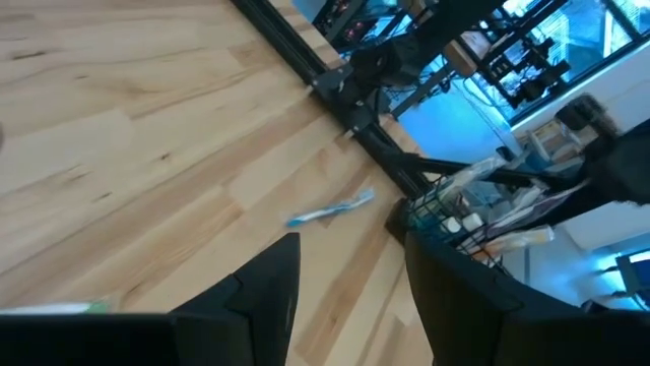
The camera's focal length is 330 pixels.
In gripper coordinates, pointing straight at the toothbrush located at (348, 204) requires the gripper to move down.
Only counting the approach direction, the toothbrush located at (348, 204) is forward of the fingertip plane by 36 cm.
